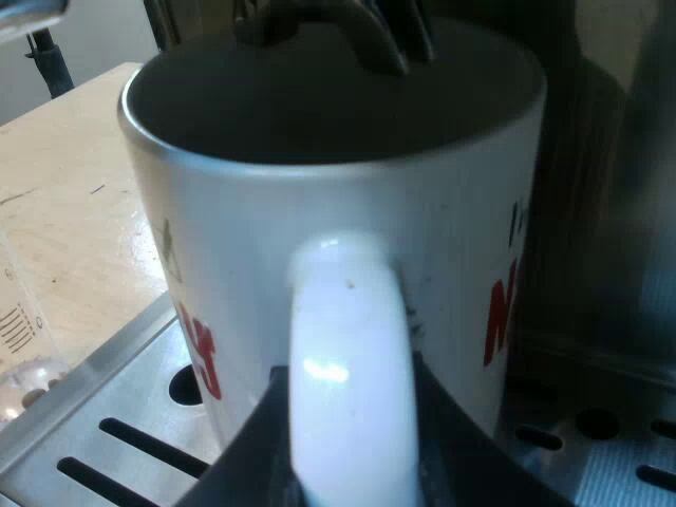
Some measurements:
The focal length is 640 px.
Looking through the camera, the spot at pixel (248, 127) is about 4.6 inches away.
Measured from the camera, the closer of the spot at pixel (126, 78) and the spot at pixel (130, 182) is the spot at pixel (130, 182).
The distance separating the spot at pixel (494, 456) and the spot at pixel (481, 312) is roughly 2.3 inches.
